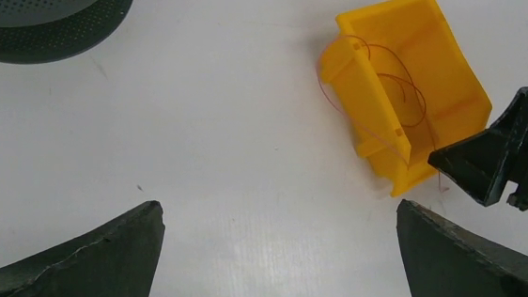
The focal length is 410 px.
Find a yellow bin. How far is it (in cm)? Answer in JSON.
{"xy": [401, 24], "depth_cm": 45.1}
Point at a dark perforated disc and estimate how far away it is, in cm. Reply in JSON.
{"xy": [47, 42], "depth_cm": 36.7}
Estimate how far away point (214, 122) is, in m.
0.40
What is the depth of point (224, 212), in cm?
38.3
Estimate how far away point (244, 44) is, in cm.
43.1
